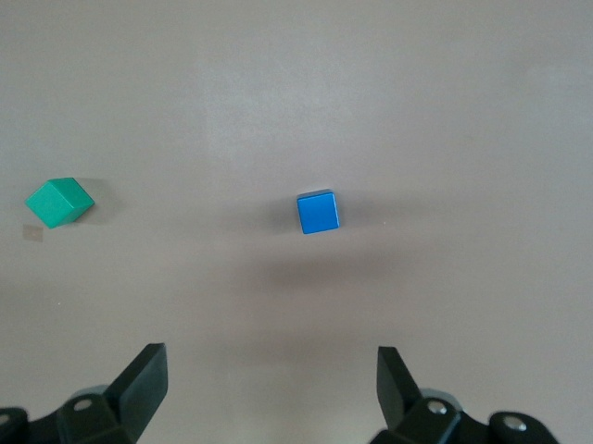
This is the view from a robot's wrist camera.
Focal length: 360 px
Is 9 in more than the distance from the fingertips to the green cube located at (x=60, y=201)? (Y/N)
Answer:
N.
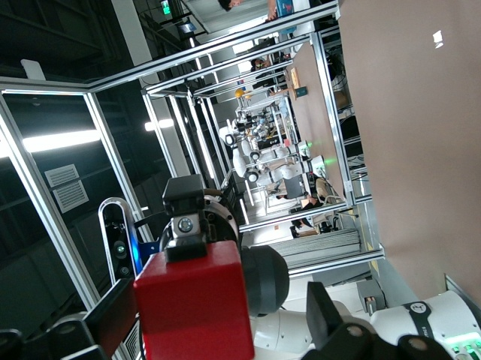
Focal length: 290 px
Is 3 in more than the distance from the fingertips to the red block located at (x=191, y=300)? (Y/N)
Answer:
Y.
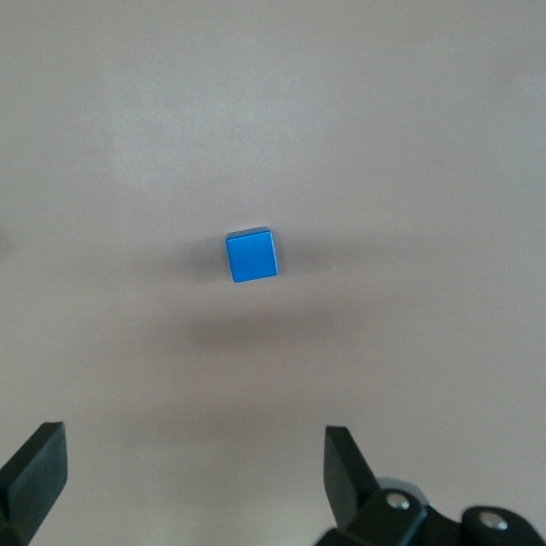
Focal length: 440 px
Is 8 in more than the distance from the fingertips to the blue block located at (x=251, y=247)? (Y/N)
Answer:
N.
